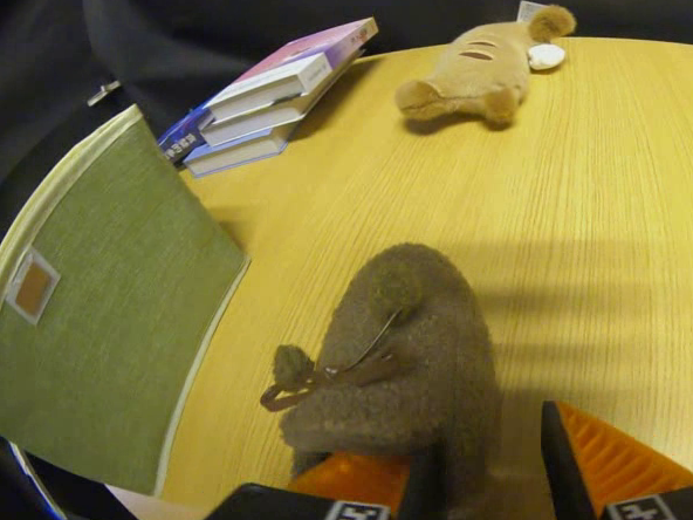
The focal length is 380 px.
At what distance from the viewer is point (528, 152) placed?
0.908ft

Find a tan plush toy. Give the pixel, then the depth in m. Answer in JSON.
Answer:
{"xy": [473, 82], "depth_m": 0.294}

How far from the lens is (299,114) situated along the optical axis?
1.333 ft

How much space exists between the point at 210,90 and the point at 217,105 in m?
0.594

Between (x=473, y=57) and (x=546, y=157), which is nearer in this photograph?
(x=546, y=157)

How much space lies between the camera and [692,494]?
43mm

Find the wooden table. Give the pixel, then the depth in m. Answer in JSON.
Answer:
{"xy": [672, 182], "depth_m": 0.193}

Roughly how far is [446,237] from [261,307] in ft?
0.495

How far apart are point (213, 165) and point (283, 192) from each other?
17.9cm

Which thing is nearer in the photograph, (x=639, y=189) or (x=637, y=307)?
(x=637, y=307)

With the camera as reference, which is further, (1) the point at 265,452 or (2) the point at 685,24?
(2) the point at 685,24

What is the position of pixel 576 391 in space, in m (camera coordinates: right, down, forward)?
(0.102, 0.074, 0.147)

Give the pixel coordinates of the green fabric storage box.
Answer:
(98, 322)

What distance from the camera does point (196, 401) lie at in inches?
10.17

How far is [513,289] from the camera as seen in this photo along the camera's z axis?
20.2cm

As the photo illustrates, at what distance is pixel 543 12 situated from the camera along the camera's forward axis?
1.017 feet

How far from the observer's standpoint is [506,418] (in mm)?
156

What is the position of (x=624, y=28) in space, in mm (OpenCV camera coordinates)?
(401, -452, 394)

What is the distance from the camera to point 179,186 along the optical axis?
0.857 ft

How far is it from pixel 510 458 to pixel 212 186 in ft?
1.575
